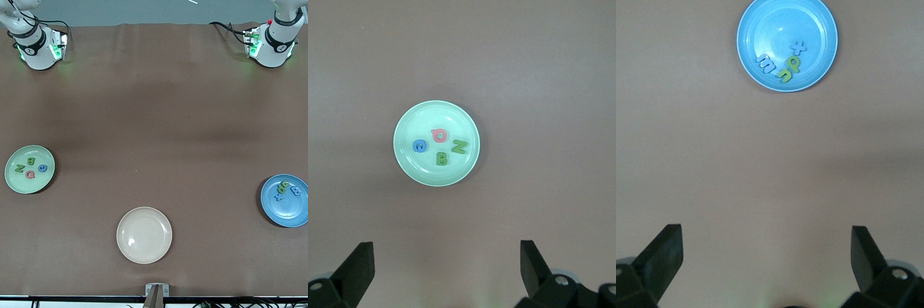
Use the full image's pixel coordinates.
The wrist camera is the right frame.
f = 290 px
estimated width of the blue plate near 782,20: 20.1 cm.
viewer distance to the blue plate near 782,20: 57.9 cm.
